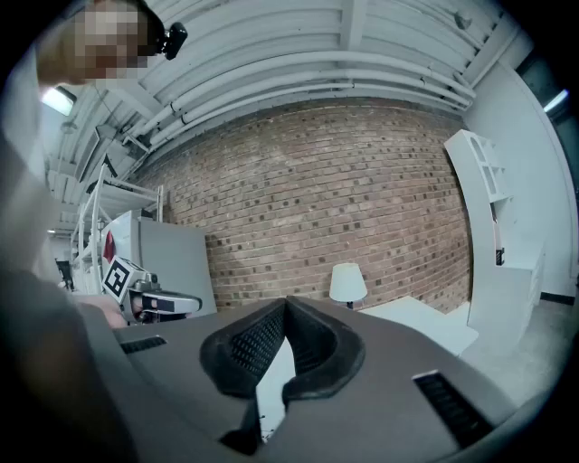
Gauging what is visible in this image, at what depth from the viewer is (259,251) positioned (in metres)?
0.928

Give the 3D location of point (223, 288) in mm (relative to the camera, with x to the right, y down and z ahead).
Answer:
(-489, 462, 942)

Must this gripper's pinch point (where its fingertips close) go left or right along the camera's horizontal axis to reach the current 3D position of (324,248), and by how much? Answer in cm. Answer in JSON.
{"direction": "right", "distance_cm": 24.8}

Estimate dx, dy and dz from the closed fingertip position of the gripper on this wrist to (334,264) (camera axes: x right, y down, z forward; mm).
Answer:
(314, 181, 748)

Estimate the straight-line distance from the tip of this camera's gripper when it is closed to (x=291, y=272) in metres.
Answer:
0.818

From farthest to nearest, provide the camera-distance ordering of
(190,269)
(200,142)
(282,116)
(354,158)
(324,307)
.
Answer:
(200,142) → (282,116) → (354,158) → (190,269) → (324,307)

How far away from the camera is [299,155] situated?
944mm

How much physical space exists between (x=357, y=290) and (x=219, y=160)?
139.2 centimetres

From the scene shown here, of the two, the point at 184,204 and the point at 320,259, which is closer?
the point at 320,259

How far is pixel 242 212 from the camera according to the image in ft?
3.173

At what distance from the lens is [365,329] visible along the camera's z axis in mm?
54

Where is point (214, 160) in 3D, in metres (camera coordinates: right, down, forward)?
(-0.643, -0.607, 1.048)

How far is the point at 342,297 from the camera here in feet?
2.115

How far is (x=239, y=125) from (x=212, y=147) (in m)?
0.330

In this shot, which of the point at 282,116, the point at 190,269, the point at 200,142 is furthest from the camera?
the point at 200,142

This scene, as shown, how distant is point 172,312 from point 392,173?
131.6cm

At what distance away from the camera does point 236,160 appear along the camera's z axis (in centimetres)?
101.5

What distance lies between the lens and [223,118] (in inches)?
42.53

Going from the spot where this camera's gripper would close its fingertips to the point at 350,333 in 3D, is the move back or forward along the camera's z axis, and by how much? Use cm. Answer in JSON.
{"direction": "back", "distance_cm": 5.3}

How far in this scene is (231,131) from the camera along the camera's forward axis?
1055 mm

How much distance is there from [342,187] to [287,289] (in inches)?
31.50

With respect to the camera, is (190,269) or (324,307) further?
(190,269)

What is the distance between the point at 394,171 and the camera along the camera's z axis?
83.6 centimetres

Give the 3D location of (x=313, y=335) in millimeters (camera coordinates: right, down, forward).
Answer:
(16, 66, 71)

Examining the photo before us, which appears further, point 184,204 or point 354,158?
point 184,204

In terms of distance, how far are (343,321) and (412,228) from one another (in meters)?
1.145

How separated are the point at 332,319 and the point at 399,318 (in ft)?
3.005
